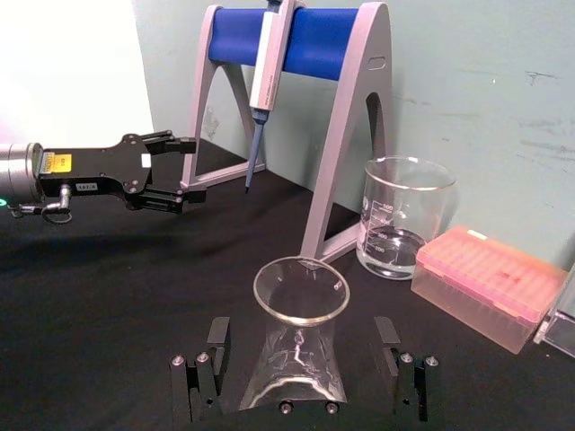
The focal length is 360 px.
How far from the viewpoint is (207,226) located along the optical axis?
1.597 feet

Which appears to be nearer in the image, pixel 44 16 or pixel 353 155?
pixel 353 155

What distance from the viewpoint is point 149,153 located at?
1.182ft

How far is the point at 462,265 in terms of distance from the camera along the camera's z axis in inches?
13.44

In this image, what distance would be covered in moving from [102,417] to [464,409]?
0.876 ft

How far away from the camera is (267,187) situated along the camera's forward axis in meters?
0.607

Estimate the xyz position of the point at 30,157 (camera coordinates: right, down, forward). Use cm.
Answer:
(-22.5, -5.1, 30.9)

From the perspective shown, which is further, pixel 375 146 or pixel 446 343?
pixel 375 146

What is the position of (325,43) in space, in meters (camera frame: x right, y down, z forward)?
(0.042, -0.178, 0.364)

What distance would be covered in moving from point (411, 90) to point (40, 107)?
2.936 ft

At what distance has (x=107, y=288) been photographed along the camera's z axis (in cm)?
37.2

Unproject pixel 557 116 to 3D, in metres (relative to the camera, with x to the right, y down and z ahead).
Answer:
(0.244, -0.089, 0.315)

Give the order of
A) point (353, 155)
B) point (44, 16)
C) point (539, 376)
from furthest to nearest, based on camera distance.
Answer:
point (44, 16), point (353, 155), point (539, 376)

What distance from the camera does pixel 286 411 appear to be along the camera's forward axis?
0.334 feet

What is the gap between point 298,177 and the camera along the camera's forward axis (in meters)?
0.619

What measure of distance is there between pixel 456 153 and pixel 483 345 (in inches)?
7.96

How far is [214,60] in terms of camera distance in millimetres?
519

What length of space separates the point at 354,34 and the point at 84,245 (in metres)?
0.394

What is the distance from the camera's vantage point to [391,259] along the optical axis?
387mm

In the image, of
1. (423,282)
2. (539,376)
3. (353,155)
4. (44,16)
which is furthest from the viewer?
(44,16)

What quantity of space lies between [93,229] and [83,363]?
0.226 meters

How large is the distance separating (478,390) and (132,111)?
1.045 metres

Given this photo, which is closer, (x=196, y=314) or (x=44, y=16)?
(x=196, y=314)
